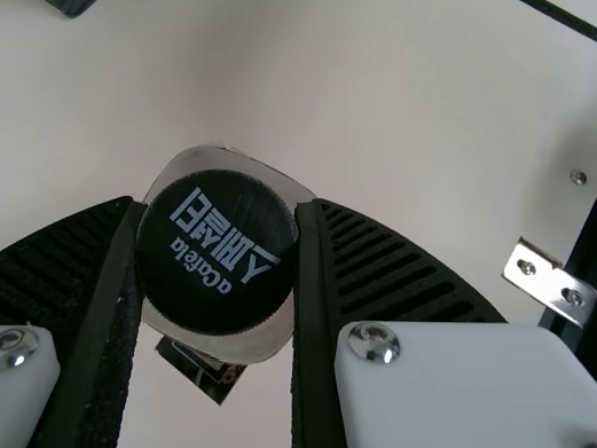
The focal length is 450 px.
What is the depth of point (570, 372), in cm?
6.2
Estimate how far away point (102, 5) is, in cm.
40.7
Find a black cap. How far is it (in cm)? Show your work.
Location: (215, 238)
Edges: (208, 332), (223, 171)
Size in the image = √((223 - 208)² + (332 - 171)²) = 162 px
Physical size ≈ 3.8 cm
Depth = focal length · physical size / size in the image = 450 · 3.8 / 162 = 10.6 cm
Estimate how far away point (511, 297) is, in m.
0.34
